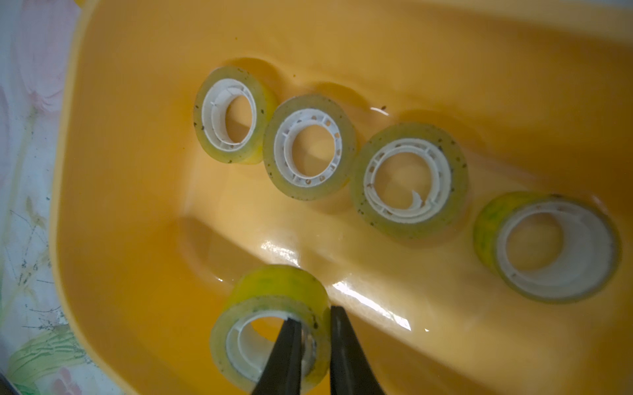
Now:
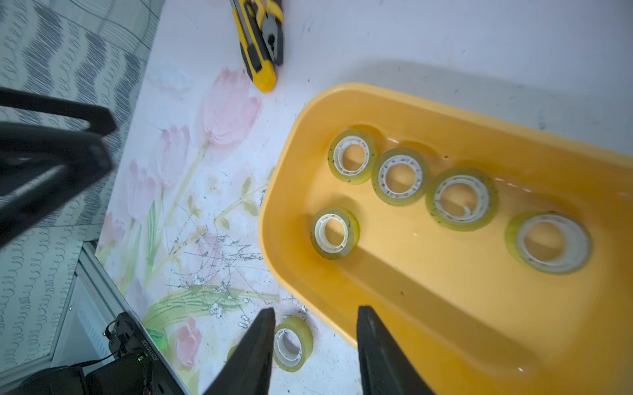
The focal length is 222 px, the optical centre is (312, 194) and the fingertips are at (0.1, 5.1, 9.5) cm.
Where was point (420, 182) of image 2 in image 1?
[340, 155]
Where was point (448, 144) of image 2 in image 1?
[384, 84]
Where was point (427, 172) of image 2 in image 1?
[351, 137]
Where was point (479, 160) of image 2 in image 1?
[436, 110]
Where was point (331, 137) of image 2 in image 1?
[196, 85]
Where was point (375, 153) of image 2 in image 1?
[266, 108]
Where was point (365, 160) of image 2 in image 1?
[252, 122]
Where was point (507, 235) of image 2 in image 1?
[479, 235]
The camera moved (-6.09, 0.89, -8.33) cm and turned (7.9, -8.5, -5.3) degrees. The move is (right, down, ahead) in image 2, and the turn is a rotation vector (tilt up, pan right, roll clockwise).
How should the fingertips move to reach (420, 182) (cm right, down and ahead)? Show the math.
Match in image 1: (340, 155)
Lens distortion: small
With the camera's turn undone = (340, 155) rotated by (-7.9, 8.5, 5.3) degrees = (376, 190)
Shift in x = 376 − 420 = -44 px
Pixels from centre = 376 − 312 = 64 px
Depth = (focal length × move right − pixels from centre × move ahead) / shift = (222 × (-6.09) − 64 × (-8.33)) / (-44) = (-1351.98 − (-533.12)) / (-44) = -818.86 / (-44) = 18.6 cm
Right of the camera = (x − centre x) × depth / focal length = (420 − 312) × 18.6 / 222 = 9.0 cm
Down from the camera = (y − centre y) × depth / focal length = (182 − 194) × 18.6 / 222 = -1.0 cm
From the fingertips = (right, down, depth) − fingertips = (9.0, -1.0, 18.6) − (0.1, 5.1, 9.5) = (8.9, -6.1, 9.1) cm
If I closed now, would that point be between the fingertips? no
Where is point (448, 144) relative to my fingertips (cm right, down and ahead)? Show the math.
Match in image 1: (384, 84)
Lens distortion: small
With the camera's turn undone = (384, 84) rotated by (-7.9, 8.5, 5.3) degrees = (426, 123)
Shift in x = 426 − 448 = -22 px
Pixels from centre = 426 − 312 = 114 px
Depth = (focal length × move right − pixels from centre × move ahead) / shift = (222 × (-6.09) − 114 × (-8.33)) / (-22) = (-1351.98 − (-949.62)) / (-22) = -402.36 / (-22) = 18.3 cm
Right of the camera ≈ 11.2 cm
Down from the camera ≈ -3.8 cm
From the fingertips = (right, down, depth) − fingertips = (11.2, -3.8, 18.3) − (0.1, 5.1, 9.5) = (11.1, -8.9, 8.8) cm
If I closed now, would that point be between the fingertips? no
